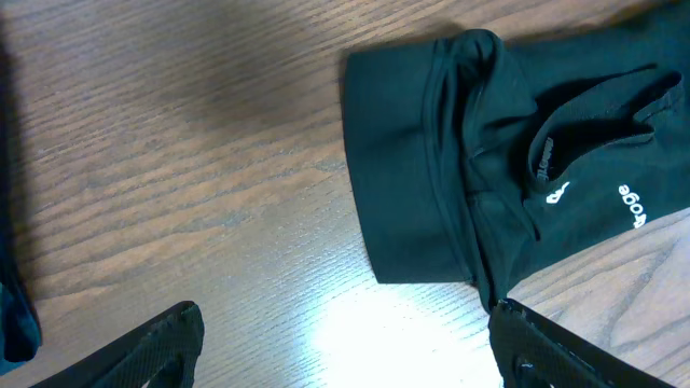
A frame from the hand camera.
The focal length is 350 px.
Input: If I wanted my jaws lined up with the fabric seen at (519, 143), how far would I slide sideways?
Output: right 4.9 inches
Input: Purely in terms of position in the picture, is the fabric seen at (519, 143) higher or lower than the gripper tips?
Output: higher
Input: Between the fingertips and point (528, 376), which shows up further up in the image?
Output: the fingertips
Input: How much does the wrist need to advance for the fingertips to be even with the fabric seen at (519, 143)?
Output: 6.8 inches
